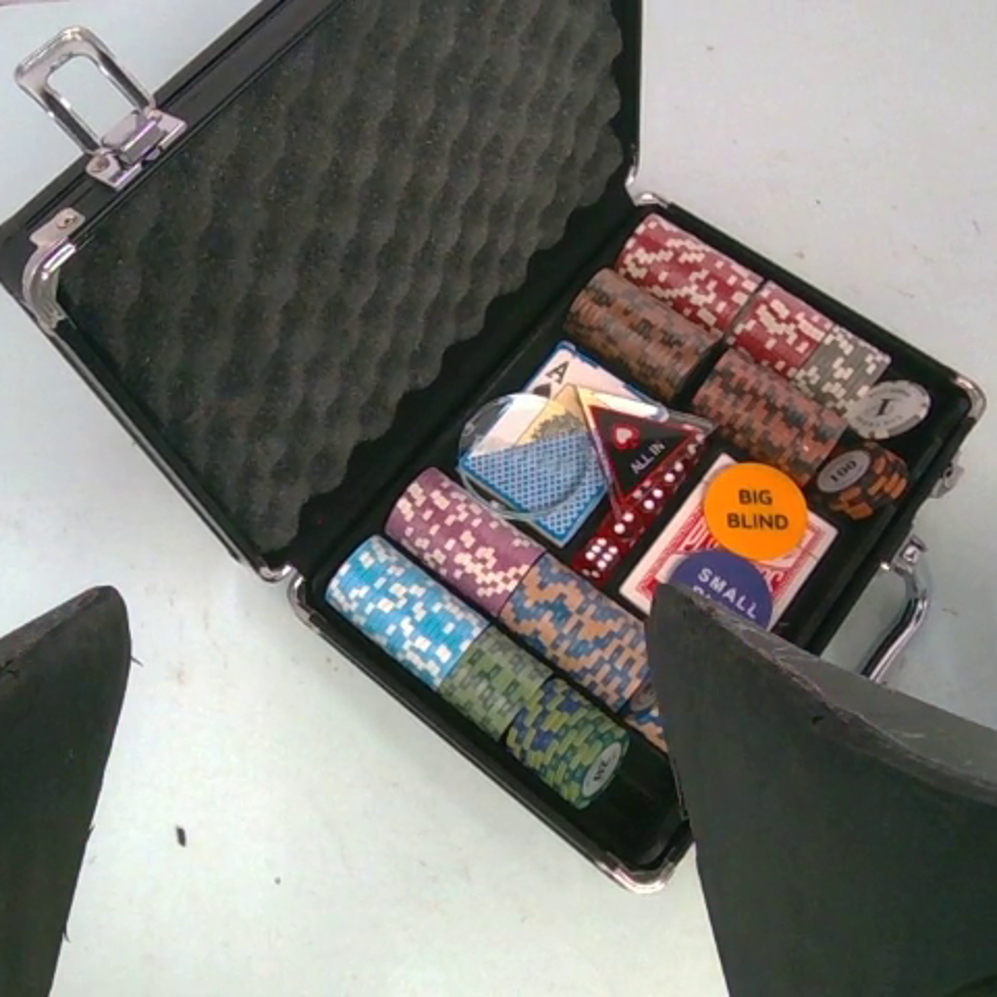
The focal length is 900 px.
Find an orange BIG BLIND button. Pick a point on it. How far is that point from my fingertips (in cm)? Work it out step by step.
Where the fingertips would meet: pixel (385, 608), depth ≈ 14.9 cm
Orange BIG BLIND button: pixel (755, 503), depth ≈ 42.5 cm
Forward = object depth − fingertip depth = 42.5 − 14.9 = 27.6 cm
Right of the fingertips ≈ 17.3 cm
Down from the fingertips ≈ -1.7 cm
Distance = √(forward² + right² + down²) = √(27.6² + 17.3² + (-1.7)²) = 32.6 cm
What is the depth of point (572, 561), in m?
0.426
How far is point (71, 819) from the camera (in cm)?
12.2
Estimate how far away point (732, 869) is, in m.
0.113
